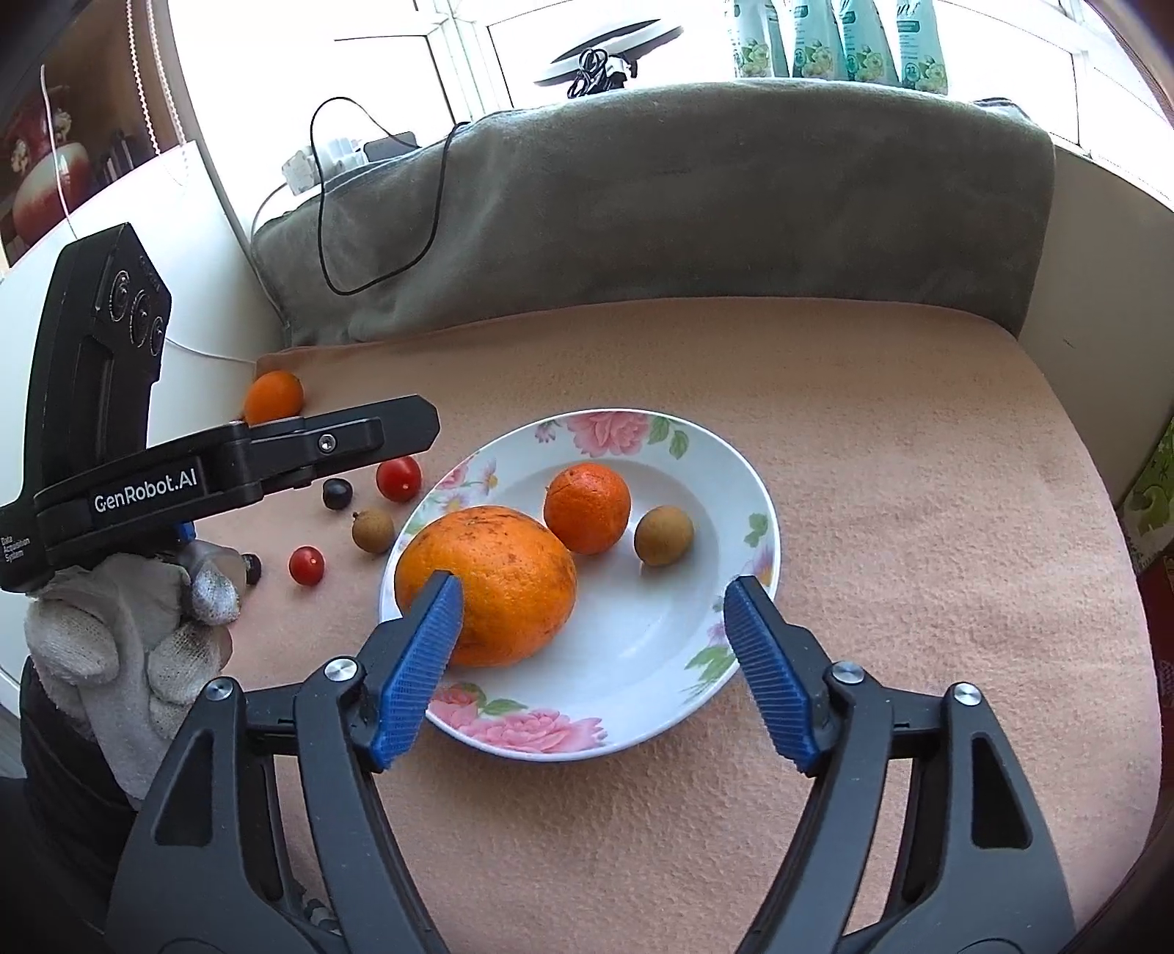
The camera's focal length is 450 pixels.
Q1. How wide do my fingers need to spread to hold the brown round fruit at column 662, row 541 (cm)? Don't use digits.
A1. Three centimetres

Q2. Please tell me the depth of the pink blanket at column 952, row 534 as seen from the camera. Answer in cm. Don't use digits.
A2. Seventeen centimetres

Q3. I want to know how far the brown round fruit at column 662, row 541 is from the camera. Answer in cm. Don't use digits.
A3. Nineteen centimetres

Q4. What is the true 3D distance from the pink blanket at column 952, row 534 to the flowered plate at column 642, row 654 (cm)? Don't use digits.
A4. Sixteen centimetres

